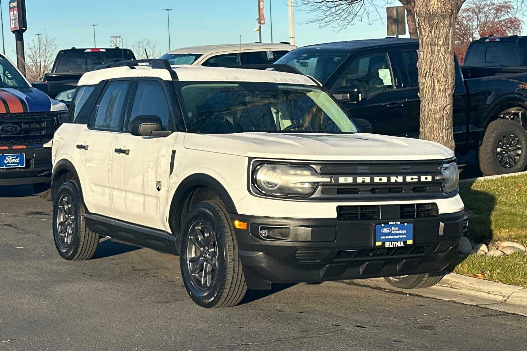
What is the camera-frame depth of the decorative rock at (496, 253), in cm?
806.2
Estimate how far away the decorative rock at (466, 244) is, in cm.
813.3
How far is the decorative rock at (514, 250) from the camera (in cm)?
821.1
